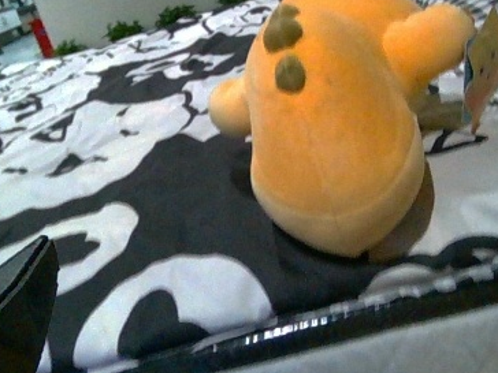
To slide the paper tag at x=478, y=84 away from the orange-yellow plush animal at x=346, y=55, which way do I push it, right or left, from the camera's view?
right
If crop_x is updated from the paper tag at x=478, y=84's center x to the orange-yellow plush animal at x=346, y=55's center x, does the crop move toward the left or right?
left
